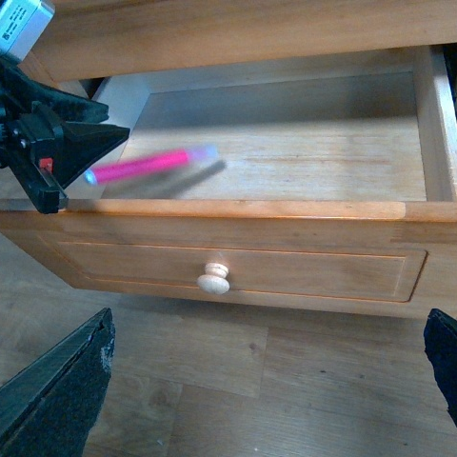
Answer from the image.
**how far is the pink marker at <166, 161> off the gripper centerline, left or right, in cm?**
Left: 7.5cm.

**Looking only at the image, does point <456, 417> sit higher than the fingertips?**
No.

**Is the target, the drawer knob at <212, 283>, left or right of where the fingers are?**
Left.

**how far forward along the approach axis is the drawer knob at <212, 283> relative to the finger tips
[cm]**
Approximately 14.9cm.

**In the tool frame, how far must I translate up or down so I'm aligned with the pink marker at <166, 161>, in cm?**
Down: 6.1cm.

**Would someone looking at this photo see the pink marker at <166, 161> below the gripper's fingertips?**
No.

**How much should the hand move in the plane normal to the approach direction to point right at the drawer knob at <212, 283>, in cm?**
Left: 2.2cm / down: 10.3cm.

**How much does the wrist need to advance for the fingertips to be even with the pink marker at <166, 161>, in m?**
Approximately 0.298m.

